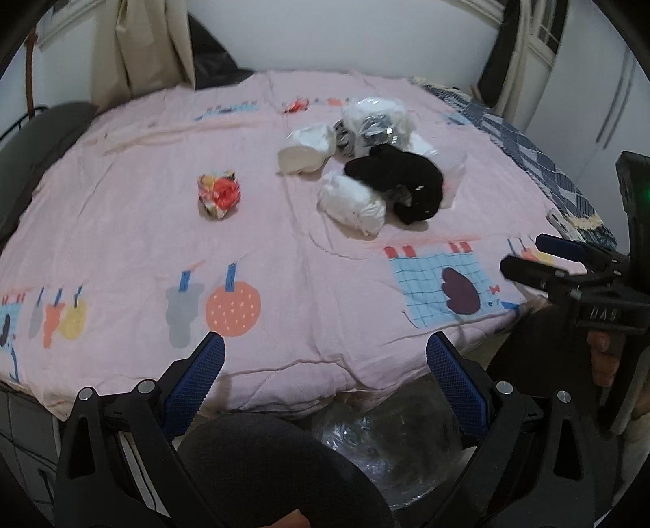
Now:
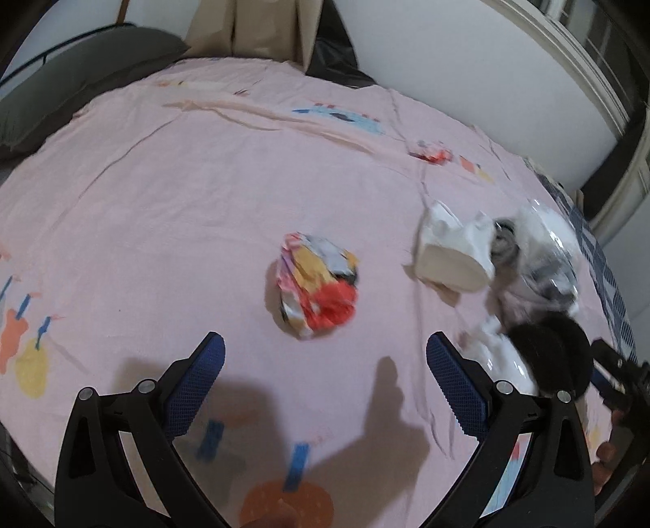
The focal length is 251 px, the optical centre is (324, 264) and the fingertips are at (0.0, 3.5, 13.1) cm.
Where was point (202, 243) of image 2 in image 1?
[161, 208]
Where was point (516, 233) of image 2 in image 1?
[344, 123]
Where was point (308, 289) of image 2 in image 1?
[211, 189]
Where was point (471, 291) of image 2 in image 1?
[319, 166]
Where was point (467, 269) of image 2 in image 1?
[306, 153]
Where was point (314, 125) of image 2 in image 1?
[208, 124]
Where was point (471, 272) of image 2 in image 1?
[309, 154]
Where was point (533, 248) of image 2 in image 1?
[357, 125]
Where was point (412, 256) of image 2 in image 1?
[281, 167]
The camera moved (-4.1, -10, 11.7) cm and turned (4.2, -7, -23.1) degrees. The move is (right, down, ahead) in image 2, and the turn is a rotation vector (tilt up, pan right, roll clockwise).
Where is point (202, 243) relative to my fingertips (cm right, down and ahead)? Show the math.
Match in image 1: (161, 208)
Lens distortion: too large to triangulate
Depth ≈ 15.5 cm
Right of the camera ≈ -8.2 cm
Down from the camera ≈ -1.4 cm
From the fingertips = (right, down, depth) − fingertips = (-8.2, -1.4, 15.5) − (0.0, 3.5, 13.1) = (-8.2, -4.9, 2.4) cm
Would the fingertips close on that exact spot? no
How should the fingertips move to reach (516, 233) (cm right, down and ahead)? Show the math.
Match in image 1: (344, 123)
Lens distortion: too large to triangulate
Depth ≈ 16.8 cm
Right of the camera ≈ 16.5 cm
Down from the camera ≈ -2.6 cm
From the fingertips = (right, down, depth) − fingertips = (16.5, -2.6, 16.8) − (0.0, 3.5, 13.1) = (16.5, -6.1, 3.7) cm
Would the fingertips close on that exact spot? no
